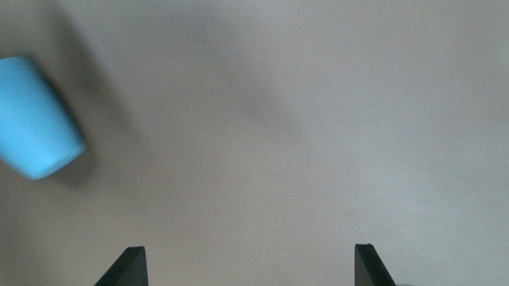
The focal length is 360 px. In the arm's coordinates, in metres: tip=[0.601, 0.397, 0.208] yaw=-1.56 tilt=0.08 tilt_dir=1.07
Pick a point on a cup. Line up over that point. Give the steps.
Cup: pixel (25, 131)
Going straight down, the gripper lands at: (276, 164)
Gap right in the picture ≈ -0.227 m
Gap up in the picture ≈ 0.042 m
Picture right, in the arm's axes = (cos(yaw), sin(yaw)) = (cos(-1.56), sin(-1.56)) = (0.011, -1.000)
Picture up, in the arm's axes = (-sin(yaw), cos(yaw)) = (1.000, 0.011)
Move = gap right × picture right + gap up × picture up = -0.227 × (0.011, -1.000) + 0.042 × (1.000, 0.011) = (0.040, 0.227) m
New position = tip + move = (0.601, 0.397) + (0.040, 0.227) = (0.641, 0.624) m
Distance to move = √(0.040² + 0.227²) = 0.230 m
Lined up already (within 0.02 m)? 0.230 ≥ 0.02, so no
